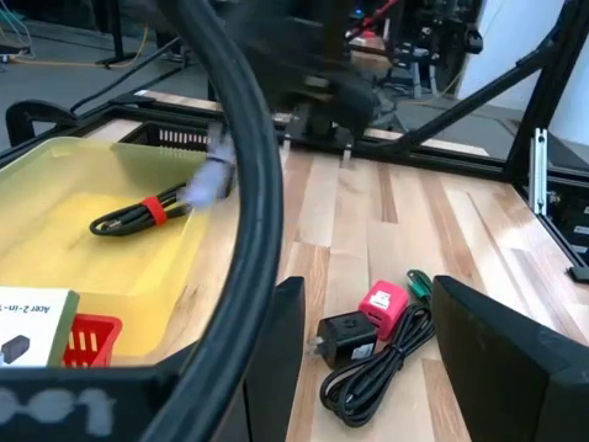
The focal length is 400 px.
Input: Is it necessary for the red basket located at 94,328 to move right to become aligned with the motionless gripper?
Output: Yep.
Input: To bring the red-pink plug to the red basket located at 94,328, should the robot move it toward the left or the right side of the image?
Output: Left.
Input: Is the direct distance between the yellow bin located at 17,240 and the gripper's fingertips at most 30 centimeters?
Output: Nope.
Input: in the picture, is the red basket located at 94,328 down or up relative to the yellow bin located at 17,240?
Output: Down.
